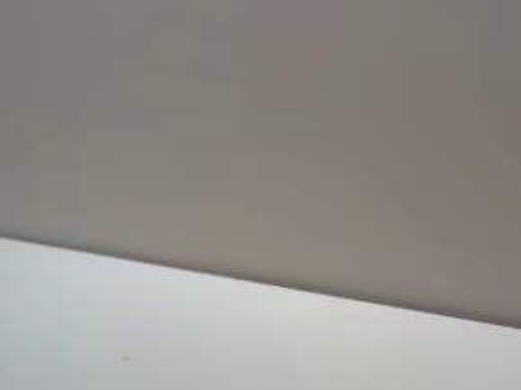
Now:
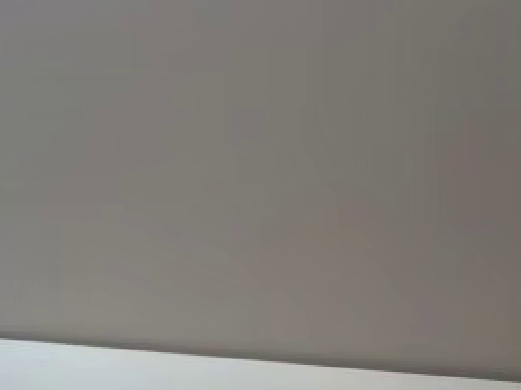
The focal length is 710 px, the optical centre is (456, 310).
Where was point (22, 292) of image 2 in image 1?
[222, 227]
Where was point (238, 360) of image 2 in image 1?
[428, 315]
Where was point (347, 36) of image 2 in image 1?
out of view
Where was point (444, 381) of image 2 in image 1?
out of view
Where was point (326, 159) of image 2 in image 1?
out of view
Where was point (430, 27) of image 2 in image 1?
out of view
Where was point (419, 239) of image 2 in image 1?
out of view
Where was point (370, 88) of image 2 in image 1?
out of view
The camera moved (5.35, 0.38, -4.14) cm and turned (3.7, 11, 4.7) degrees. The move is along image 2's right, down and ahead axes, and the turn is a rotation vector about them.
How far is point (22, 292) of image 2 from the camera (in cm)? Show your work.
In image 1: (222, 227)
Lens distortion: too large to triangulate
Depth ≈ 58.6 cm
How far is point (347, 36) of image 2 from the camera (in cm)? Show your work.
In image 1: out of view, so can't triangulate
Depth ≈ 46.2 cm
